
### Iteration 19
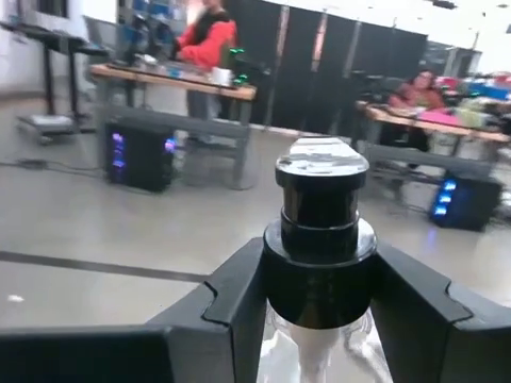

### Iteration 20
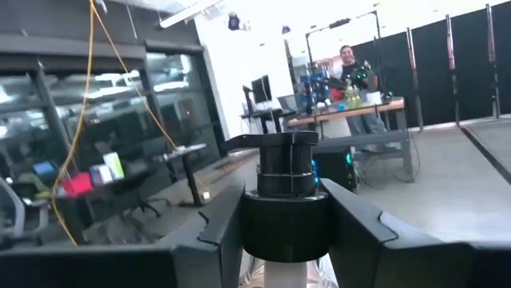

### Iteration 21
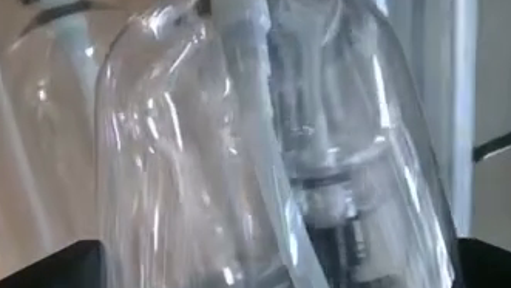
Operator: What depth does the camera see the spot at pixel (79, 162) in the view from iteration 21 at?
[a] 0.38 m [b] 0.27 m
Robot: b
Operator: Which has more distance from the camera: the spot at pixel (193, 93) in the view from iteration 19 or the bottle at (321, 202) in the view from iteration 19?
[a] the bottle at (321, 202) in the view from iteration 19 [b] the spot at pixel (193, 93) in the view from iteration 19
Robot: b
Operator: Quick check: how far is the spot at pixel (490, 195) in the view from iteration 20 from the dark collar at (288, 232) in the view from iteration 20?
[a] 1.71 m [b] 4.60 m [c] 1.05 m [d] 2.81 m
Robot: d
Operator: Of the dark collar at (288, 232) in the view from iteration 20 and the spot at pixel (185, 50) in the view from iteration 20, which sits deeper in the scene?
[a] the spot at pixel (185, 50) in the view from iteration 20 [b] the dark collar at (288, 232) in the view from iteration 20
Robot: a
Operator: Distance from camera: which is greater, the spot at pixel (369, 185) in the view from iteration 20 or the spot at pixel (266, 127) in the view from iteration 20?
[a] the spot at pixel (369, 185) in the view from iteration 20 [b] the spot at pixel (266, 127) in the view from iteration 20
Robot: b
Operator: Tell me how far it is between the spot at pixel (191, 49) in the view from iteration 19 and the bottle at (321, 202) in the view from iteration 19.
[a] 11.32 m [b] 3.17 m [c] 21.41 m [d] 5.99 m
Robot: b
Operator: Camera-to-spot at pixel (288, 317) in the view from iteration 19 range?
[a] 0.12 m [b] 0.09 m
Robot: b
